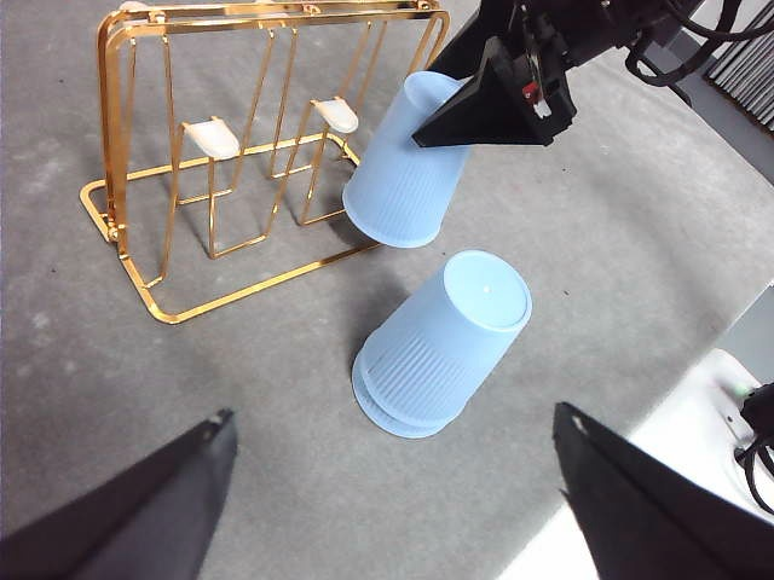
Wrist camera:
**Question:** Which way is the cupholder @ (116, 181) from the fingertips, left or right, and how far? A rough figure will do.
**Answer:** 7 inches left

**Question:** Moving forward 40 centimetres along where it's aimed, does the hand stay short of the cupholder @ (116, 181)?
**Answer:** No

